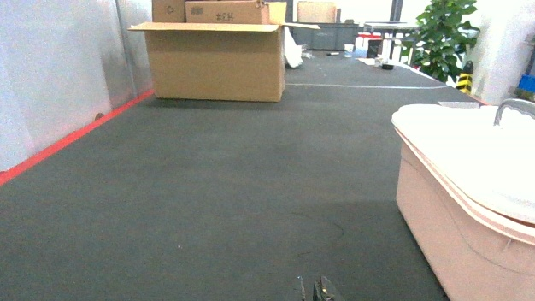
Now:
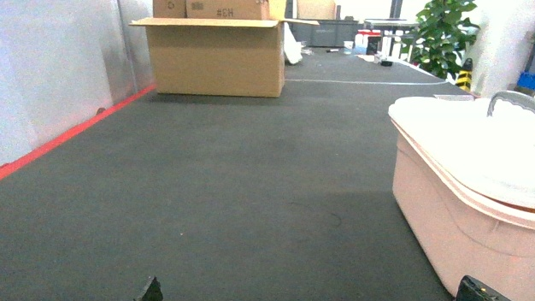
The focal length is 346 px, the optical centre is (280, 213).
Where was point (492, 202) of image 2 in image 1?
[503, 218]
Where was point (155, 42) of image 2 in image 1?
[154, 47]
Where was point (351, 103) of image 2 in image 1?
[352, 108]
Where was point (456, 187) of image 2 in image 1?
[465, 202]
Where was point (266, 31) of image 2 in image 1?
[266, 35]
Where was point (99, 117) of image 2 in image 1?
[98, 123]
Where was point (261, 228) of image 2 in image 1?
[261, 240]
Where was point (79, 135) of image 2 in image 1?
[76, 141]
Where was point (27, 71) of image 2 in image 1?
[24, 77]
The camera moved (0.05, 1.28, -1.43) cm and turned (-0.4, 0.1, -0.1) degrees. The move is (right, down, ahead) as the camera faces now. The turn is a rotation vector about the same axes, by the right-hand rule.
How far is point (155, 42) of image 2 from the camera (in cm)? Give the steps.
Match in image 1: (154, 47)
Lens distortion: small
Without the rotation = (154, 47) rotated by (0.4, -0.1, 0.1) degrees = (153, 44)
Disparity in x = 153 - 155 = -2 px, too small to triangulate
Depth by eye ~ 118.0 cm
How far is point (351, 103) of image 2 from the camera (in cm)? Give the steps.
Match in image 1: (352, 108)
Lens distortion: small
Without the rotation = (352, 108) rotated by (0.4, -0.1, 0.1) degrees = (352, 106)
Disparity in y = 106 - 103 = 3 px, too small to triangulate
Depth by eye ~ 120.2 cm
